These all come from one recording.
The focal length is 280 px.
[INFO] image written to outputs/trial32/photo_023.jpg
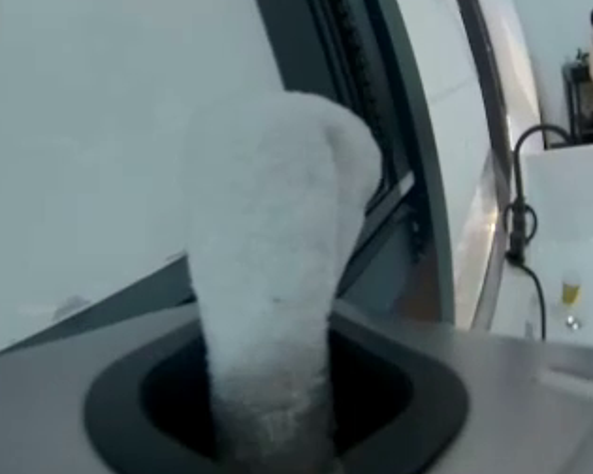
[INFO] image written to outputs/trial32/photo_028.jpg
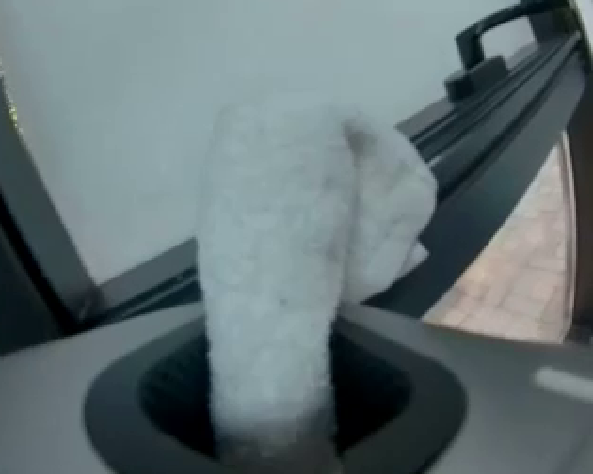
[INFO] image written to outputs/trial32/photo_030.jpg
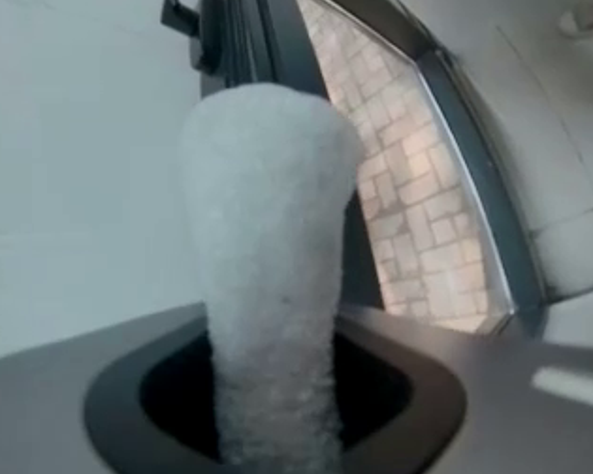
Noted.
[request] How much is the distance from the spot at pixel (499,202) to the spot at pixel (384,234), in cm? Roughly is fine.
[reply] approximately 50 cm
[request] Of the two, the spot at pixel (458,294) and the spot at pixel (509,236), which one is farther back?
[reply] the spot at pixel (458,294)
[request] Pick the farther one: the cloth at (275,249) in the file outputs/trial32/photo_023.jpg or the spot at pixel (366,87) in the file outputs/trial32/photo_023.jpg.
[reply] the spot at pixel (366,87) in the file outputs/trial32/photo_023.jpg
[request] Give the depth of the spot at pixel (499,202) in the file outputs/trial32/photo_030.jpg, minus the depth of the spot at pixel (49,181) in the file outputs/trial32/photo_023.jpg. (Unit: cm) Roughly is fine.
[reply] 59 cm
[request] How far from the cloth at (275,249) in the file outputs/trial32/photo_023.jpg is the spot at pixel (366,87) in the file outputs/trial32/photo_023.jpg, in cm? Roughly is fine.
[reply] approximately 17 cm
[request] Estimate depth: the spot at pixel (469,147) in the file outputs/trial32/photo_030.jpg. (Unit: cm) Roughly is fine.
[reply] approximately 75 cm
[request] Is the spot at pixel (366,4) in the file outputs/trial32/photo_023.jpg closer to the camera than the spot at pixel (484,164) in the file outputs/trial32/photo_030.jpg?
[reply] yes
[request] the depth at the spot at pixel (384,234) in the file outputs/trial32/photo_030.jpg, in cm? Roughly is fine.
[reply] approximately 115 cm
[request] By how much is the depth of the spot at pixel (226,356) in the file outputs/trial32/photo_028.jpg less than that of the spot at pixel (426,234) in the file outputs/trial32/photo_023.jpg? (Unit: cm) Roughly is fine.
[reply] 18 cm
